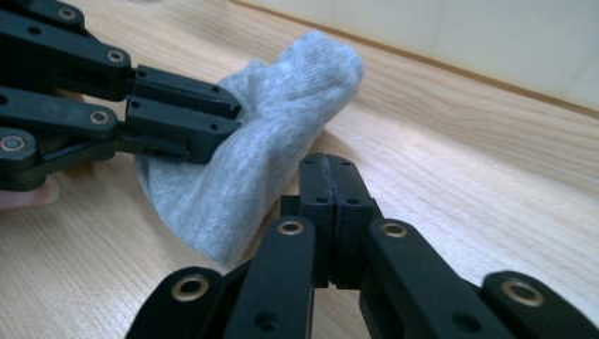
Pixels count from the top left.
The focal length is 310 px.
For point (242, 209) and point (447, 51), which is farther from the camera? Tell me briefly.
Of point (242, 209) and point (447, 51), the more remote from the camera is point (447, 51).
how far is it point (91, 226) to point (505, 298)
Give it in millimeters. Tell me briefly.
distance from point (91, 226) to point (505, 298) is roughly 150 mm
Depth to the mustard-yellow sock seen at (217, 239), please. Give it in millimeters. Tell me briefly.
I don't see a mustard-yellow sock.
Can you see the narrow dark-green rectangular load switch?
no
